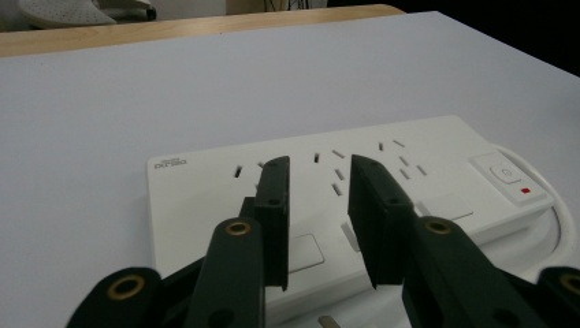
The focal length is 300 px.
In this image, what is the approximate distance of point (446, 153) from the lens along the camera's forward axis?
7.27 inches

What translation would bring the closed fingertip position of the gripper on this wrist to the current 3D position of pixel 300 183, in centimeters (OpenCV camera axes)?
(-0.5, 0.2, 3.5)

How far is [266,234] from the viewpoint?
0.076 m

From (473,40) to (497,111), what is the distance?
201mm

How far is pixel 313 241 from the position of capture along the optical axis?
0.415ft

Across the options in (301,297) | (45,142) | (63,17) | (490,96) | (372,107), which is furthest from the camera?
(63,17)

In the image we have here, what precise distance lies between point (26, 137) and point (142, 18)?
73.09 inches

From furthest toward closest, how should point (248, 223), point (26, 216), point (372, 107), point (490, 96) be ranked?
point (490, 96) > point (372, 107) > point (26, 216) > point (248, 223)

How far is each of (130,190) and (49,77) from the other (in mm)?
134

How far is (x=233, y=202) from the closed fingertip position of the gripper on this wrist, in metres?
0.042

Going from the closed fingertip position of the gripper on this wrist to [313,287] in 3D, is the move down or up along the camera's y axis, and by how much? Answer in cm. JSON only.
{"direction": "down", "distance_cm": 4.0}

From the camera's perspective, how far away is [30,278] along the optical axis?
122 mm

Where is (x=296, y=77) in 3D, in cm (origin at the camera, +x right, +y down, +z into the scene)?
(0.5, -8.0, 27.2)

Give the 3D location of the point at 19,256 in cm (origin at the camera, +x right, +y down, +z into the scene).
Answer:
(-11.7, 4.0, 12.7)

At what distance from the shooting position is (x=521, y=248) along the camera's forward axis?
17.2 cm

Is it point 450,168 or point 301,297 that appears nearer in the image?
point 301,297

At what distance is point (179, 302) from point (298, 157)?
0.107 m

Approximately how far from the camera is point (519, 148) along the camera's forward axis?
0.810ft

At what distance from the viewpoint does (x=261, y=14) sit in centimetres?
41.4

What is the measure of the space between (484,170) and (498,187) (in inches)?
0.52

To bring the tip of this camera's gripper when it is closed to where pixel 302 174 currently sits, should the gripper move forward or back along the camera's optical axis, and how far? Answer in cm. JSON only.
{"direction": "forward", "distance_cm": 4.0}

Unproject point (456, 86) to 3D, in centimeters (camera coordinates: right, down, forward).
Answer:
(17.5, -8.2, 31.1)

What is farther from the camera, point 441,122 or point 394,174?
point 441,122

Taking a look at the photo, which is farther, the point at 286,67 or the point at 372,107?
the point at 286,67

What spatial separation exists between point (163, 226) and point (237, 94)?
14.2 centimetres

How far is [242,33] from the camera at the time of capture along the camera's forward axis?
0.321 meters

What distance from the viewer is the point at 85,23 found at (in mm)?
1335
